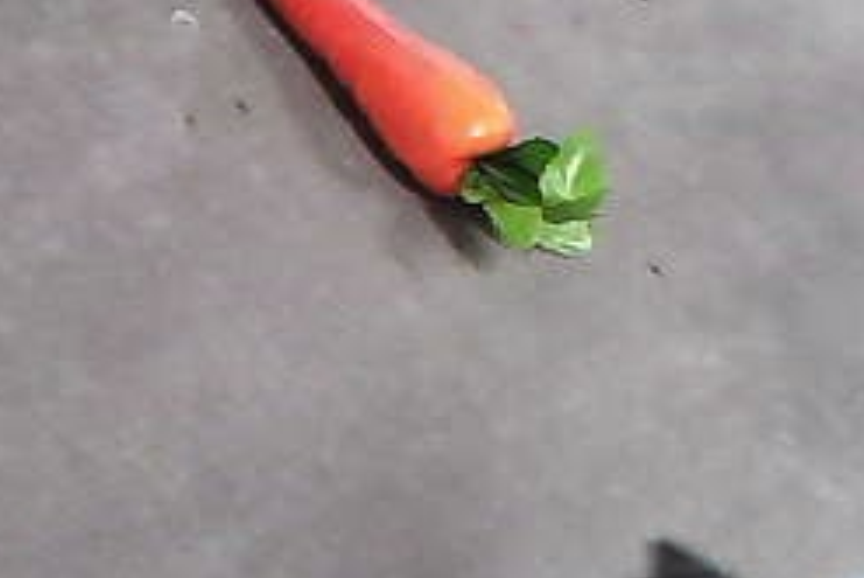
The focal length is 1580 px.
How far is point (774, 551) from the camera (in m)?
0.51
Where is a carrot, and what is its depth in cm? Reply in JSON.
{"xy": [438, 110], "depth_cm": 54.8}
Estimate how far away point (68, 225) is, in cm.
49.2
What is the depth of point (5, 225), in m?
0.48
